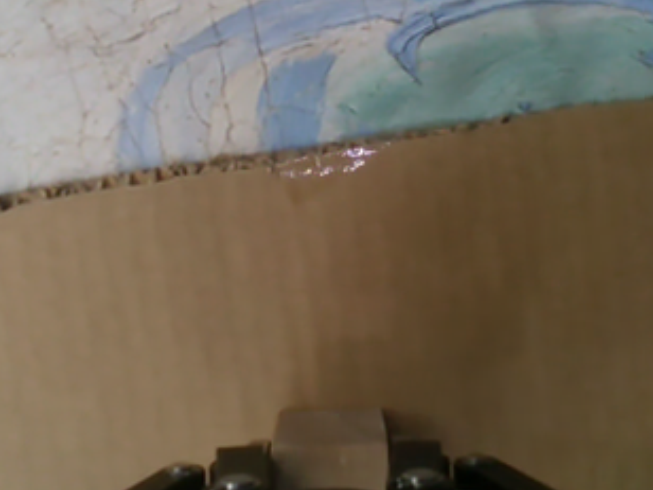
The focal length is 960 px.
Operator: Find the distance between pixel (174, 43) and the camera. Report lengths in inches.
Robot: about 11.4 inches
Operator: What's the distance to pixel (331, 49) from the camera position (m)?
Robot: about 0.287 meters
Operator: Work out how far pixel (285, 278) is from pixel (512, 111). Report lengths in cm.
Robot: about 8.6 centimeters
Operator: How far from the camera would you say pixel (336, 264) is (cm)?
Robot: about 29.1 centimeters
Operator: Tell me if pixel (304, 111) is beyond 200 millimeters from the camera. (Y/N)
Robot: Y
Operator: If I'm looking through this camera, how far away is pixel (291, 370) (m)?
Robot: about 0.295 meters
